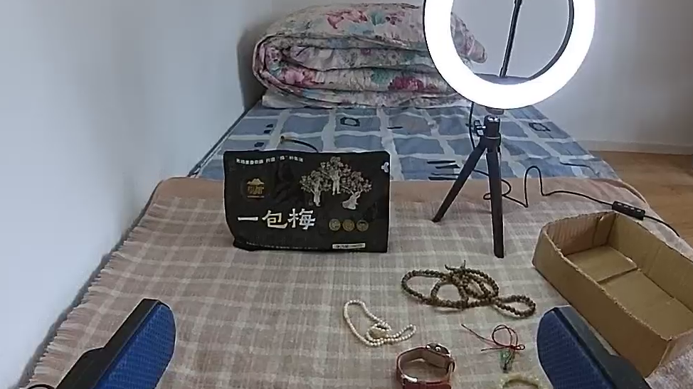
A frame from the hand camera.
Claim one: the wristwatch is longer than the black snack bag at pixel <284, 199>. Claim two: the wristwatch is shorter than the black snack bag at pixel <284, 199>. Which one can be accepted, claim two or claim one?
Claim two.
To set a sponge in the opposite half of the image from the cardboard box at pixel <648, 299>, should the robot put it in the left or right half?
Left.
Would you advise leaving a smaller empty area for the wristwatch than for the black snack bag at pixel <284, 199> on a desk?
Yes.
